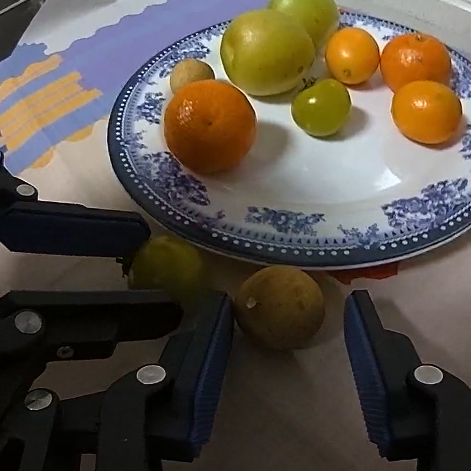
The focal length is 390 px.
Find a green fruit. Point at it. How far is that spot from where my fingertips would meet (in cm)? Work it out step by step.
Where the fingertips would meet: at (291, 303), depth ≈ 12.9 cm
Green fruit: at (319, 108), depth ≈ 17.8 cm
Ahead = object depth − fingertip depth = 17.8 − 12.9 = 4.9 cm
Right of the fingertips ≈ 1.3 cm
Down from the fingertips ≈ -7.8 cm
Straight-line distance = √(ahead² + right² + down²) = √(4.9² + 1.3² + (-7.8)²) = 9.3 cm
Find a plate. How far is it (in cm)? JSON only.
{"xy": [365, 196], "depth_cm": 16.2}
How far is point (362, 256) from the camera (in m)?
0.132
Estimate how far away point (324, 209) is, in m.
0.156
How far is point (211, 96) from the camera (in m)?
0.156
